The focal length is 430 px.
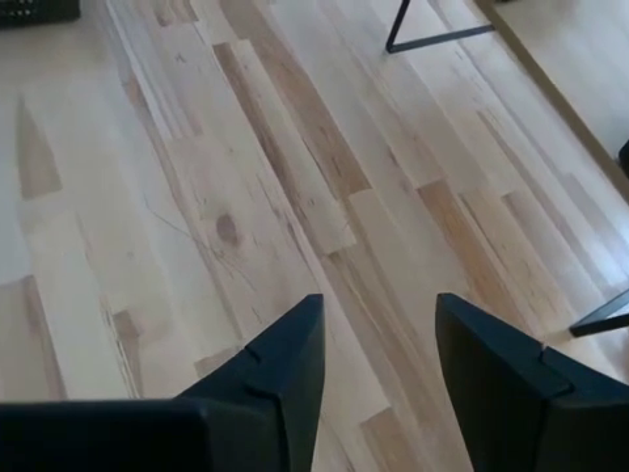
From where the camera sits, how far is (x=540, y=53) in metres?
0.349

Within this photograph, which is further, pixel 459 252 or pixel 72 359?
pixel 459 252

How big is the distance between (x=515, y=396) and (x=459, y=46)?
59.5cm

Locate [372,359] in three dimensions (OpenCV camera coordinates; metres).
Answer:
(0.052, 0.109, 0.370)

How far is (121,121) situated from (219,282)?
19.4 centimetres

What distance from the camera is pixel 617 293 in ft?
1.438

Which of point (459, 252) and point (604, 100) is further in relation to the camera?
point (459, 252)

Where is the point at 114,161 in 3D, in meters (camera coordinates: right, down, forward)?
(-0.186, -0.069, 0.410)

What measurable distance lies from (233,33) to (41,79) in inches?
8.05

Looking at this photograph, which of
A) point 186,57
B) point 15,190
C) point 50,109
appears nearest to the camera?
point 15,190

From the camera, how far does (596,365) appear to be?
40.0cm

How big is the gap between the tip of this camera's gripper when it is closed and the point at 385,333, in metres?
0.287

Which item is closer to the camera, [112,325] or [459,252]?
[112,325]

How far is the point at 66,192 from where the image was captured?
391 mm

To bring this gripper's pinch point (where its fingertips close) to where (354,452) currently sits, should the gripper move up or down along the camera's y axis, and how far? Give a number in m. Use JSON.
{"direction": "down", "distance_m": 0.155}

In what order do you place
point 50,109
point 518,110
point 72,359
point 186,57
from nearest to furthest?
point 72,359 → point 50,109 → point 186,57 → point 518,110

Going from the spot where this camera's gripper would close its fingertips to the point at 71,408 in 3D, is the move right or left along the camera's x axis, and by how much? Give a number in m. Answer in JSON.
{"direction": "left", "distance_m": 0.039}

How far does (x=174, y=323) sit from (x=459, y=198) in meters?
0.313

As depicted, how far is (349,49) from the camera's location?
0.524m

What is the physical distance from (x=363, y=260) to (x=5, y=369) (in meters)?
0.296

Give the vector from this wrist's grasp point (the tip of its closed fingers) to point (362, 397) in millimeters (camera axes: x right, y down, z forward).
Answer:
(22, 118, 248)

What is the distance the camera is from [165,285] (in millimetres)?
370

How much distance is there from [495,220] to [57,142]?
0.445 meters

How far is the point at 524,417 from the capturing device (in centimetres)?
6.2

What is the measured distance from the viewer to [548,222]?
0.463m

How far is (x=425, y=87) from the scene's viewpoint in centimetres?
51.9

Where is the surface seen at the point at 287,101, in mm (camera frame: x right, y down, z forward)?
(-29, -149, 474)
